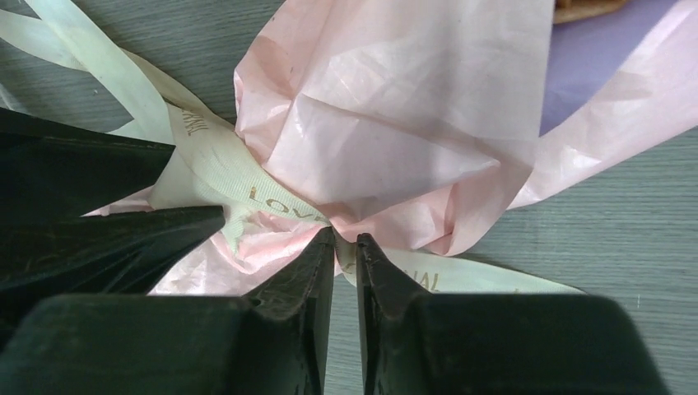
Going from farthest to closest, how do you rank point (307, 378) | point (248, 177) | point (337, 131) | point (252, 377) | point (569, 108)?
point (248, 177) → point (337, 131) → point (569, 108) → point (307, 378) → point (252, 377)

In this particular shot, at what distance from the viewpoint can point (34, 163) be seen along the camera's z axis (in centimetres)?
12.9

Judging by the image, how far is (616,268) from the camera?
0.180m

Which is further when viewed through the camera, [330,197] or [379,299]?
[330,197]

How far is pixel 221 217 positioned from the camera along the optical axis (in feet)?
0.515

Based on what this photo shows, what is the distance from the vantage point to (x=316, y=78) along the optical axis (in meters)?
0.111

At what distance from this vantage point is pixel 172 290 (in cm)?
19.4

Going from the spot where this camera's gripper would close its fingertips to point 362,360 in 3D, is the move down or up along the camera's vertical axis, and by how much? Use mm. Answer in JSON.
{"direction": "down", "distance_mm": 35}

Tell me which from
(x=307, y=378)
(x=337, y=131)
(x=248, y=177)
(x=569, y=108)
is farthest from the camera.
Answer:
(x=248, y=177)

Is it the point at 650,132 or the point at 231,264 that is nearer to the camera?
the point at 650,132

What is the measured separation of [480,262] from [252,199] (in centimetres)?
12.7

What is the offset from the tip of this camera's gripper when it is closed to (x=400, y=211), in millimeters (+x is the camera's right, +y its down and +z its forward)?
(26, -11, 15)

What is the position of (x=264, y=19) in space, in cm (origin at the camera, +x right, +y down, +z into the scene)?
(-4.9, -10.1, 19.9)

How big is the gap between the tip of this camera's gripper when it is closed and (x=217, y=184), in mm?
58

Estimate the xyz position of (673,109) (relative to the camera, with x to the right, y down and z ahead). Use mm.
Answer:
(111, -31, 121)

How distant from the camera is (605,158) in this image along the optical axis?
0.138m

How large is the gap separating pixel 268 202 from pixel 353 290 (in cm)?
9.7

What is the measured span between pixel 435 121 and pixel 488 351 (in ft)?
0.285

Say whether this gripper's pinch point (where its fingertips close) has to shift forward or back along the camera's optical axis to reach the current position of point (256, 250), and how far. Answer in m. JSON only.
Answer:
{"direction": "forward", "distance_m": 0.025}

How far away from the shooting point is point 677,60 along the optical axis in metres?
0.110

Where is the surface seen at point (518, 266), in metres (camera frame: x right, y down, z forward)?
(0.091, 0.037, 0.193)

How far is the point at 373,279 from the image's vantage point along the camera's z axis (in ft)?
0.303

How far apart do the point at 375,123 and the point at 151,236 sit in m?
0.091

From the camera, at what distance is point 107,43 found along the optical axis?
0.698 feet

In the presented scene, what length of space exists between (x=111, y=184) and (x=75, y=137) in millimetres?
29

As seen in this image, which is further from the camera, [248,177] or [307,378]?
[248,177]

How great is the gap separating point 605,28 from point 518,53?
2.2 cm
